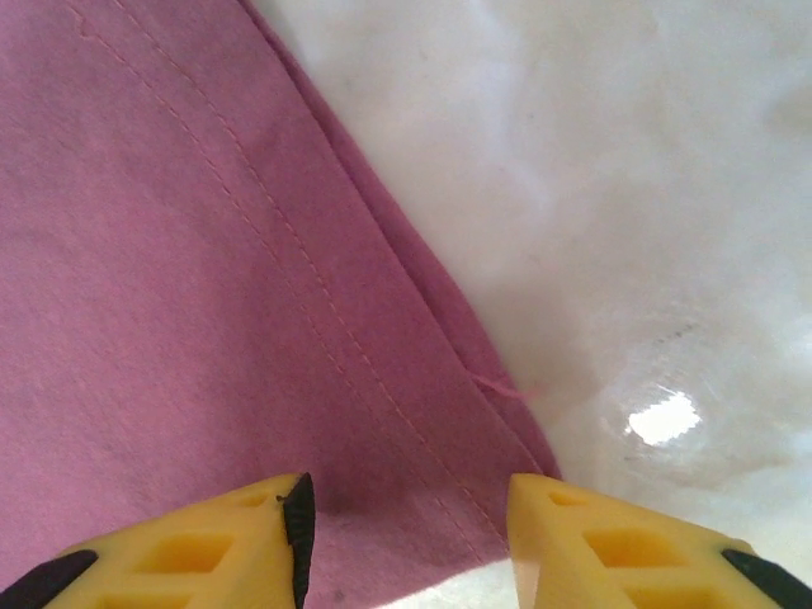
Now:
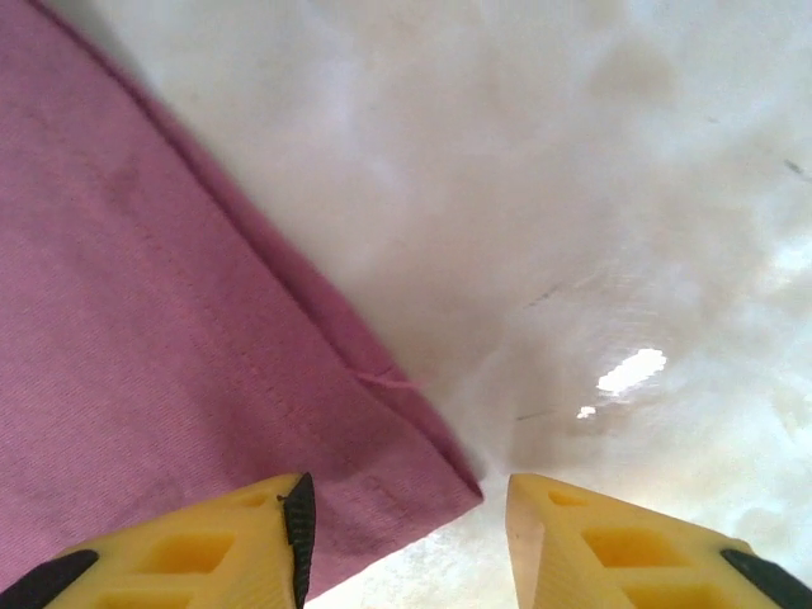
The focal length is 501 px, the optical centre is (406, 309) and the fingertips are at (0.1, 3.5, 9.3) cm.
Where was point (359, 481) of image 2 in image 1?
[454, 490]
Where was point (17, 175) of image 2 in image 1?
[156, 132]
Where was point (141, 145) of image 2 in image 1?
[285, 117]
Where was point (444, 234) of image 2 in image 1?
[582, 255]
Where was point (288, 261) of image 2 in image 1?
[417, 253]
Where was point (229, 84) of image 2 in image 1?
[385, 72]
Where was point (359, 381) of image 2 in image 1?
[475, 383]
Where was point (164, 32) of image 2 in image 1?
[329, 19]
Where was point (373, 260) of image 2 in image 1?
[505, 268]
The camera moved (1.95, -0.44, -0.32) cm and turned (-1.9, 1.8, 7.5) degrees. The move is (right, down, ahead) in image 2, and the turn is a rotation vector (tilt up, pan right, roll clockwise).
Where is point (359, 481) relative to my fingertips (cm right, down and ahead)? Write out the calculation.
In image 1: (454, 490)
Lens distortion: small
With the camera's turn undone = (454, 490) rotated by (1.9, -1.8, -7.5) degrees = (460, 464)
Disparity in x = 460 - 359 = 101 px
Pixels from centre = 460 - 406 = 54 px
Depth = (focal length · move right - pixels from centre · move ahead) / disparity = (501 · 1.95 - 54 · (-0.32)) / 101 = (976.95 - (-17.28)) / 101 = 994.23 / 101 = 9.8 cm
Right of the camera = (x - centre x) · depth / focal length = (359 - 406) · 9.8 / 501 = -0.9 cm
Down from the camera = (y - centre y) · depth / focal length = (481 - 309) · 9.8 / 501 = 3.4 cm
Offset = (right, down, depth) - fingertips = (-0.9, 3.4, 9.8) - (0.1, 3.5, 9.3) = (-1.0, -0.1, 0.5) cm
Between the fingers? maybe
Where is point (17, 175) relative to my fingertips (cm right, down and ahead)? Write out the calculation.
In image 1: (156, 132)
Lens distortion: small
With the camera's turn undone = (156, 132) rotated by (1.9, -1.8, -7.5) degrees = (110, 146)
Disparity in x = 110 - 17 = 93 px
Pixels from centre = 110 - 406 = -296 px
Depth = (focal length · move right - pixels from centre · move ahead) / disparity = (501 · 1.95 - (-296) · (-0.32)) / 93 = (976.95 - 94.72) / 93 = 882.23 / 93 = 9.5 cm
Right of the camera ≈ -7.5 cm
Down from the camera ≈ -2.6 cm
Offset = (right, down, depth) - fingertips = (-7.5, -2.6, 9.5) - (0.1, 3.5, 9.3) = (-7.6, -6.1, 0.2) cm
Between the fingers? no
